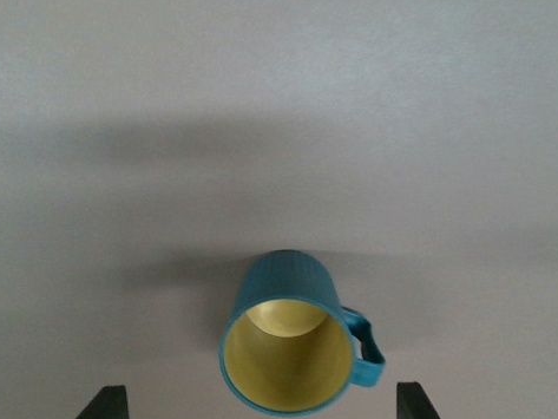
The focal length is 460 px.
The approach-axis offset between the TCP and the cup seen at (287,354) is 0.19 metres.
Measured at the fingertips, my distance to the handle seen at (368,366) is 0.15 metres.
